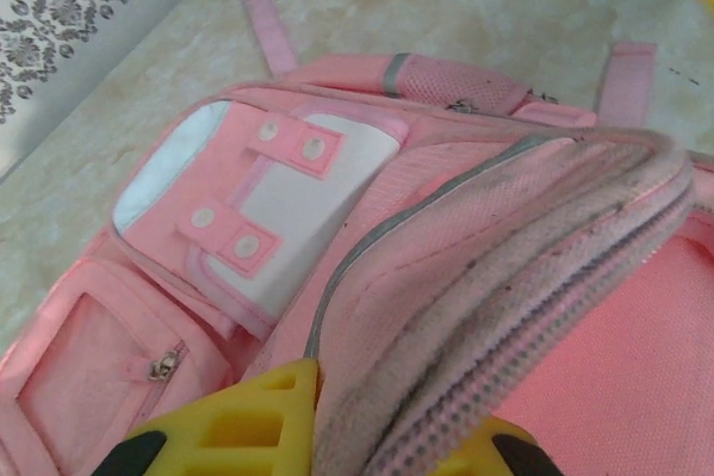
Which way and how far, horizontally and vertically, to line the fingers up with the pink strap at 265,18?
a) 64 mm left, 42 mm down b) 64 mm left, 42 mm up c) 64 mm right, 42 mm down d) 64 mm right, 42 mm up
b) 64 mm left, 42 mm up
Can you tell me the distance from the gripper's fingers to the zip at 460,407?
a) 41 mm b) 72 mm c) 23 mm
a) 41 mm
Is the pink strap at 265,18 still farther away than 340 mm along the line the tool tip is pointing?
a) No b) Yes
b) Yes
